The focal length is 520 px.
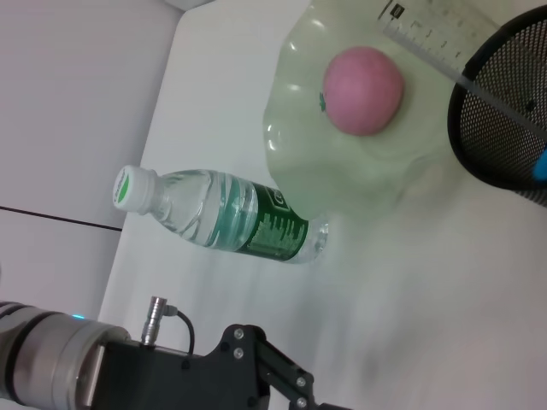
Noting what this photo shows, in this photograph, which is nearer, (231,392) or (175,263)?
(231,392)

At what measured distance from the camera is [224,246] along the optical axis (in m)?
0.39

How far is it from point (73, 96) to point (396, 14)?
63.5 centimetres

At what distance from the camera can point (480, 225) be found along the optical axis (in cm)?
33.7

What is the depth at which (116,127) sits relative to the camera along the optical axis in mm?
794

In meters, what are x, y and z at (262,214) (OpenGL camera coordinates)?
(-0.013, -0.006, -0.396)

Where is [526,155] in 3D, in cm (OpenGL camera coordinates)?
(13.5, 2.8, -28.6)

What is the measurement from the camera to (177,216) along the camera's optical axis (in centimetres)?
37.2

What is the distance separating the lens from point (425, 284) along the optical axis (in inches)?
14.15

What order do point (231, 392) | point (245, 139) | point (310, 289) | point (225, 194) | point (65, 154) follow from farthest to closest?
1. point (65, 154)
2. point (245, 139)
3. point (310, 289)
4. point (225, 194)
5. point (231, 392)

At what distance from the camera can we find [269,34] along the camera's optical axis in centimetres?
59.1

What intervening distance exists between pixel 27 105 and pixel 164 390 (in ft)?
1.89

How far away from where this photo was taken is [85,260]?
2.648 feet

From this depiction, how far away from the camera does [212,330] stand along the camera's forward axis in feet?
1.80

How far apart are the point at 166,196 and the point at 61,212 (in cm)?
47.4

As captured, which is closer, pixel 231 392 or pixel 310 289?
pixel 231 392

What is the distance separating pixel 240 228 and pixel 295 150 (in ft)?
0.33

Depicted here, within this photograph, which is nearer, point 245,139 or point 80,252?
point 245,139

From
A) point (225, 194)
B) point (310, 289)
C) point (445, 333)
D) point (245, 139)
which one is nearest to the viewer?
point (445, 333)

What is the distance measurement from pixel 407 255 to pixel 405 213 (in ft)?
0.11

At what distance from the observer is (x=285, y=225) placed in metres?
0.41

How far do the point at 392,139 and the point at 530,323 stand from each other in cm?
17.0

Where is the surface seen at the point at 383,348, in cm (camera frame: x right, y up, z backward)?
(7.5, -10.3, -37.4)
